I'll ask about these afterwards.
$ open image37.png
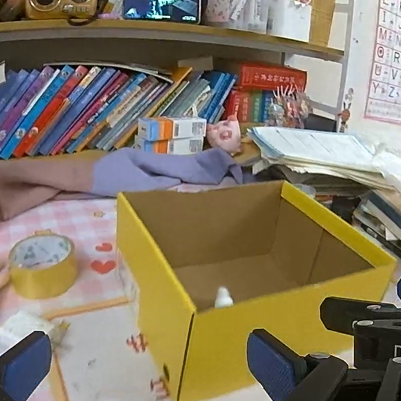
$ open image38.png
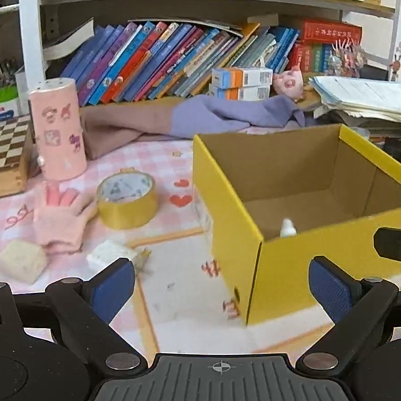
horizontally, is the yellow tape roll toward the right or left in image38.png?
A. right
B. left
B. left
